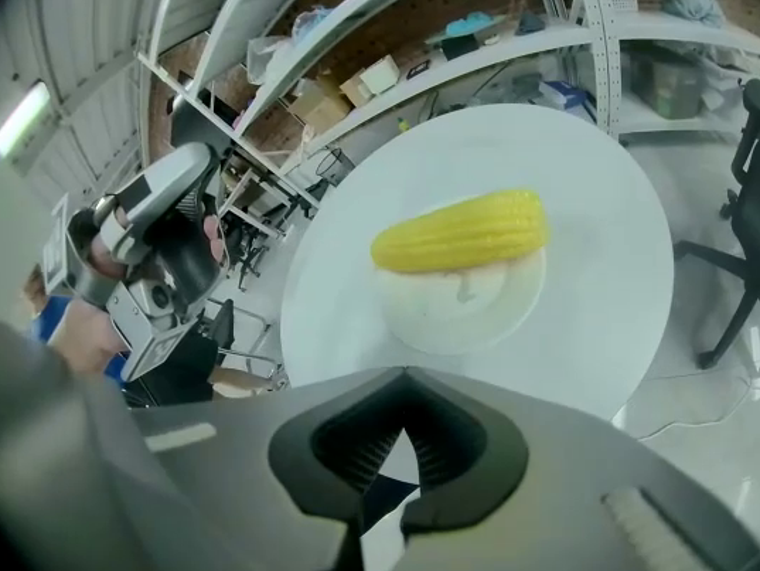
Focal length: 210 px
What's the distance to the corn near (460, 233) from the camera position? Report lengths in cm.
15.5
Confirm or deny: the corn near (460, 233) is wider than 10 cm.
nope
